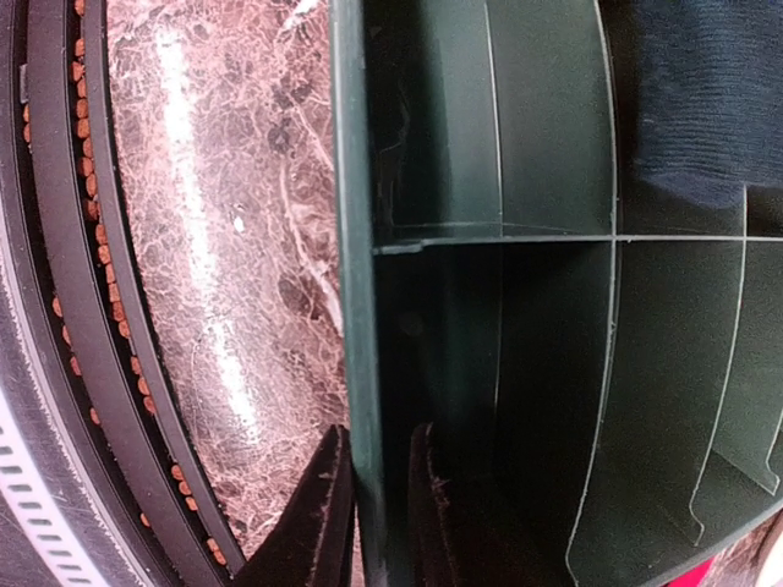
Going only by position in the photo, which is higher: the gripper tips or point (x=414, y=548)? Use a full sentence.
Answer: The gripper tips are higher in the photo.
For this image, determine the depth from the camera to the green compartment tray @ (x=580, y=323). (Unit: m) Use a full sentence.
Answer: In this image, the depth of the green compartment tray is roughly 0.105 meters.
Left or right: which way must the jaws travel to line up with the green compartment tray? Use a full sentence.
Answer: Aligning the TCP with the green compartment tray requires a shift to the right.
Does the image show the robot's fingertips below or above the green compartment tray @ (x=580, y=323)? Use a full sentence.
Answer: In the image, the robot's fingertips are below the green compartment tray @ (x=580, y=323).
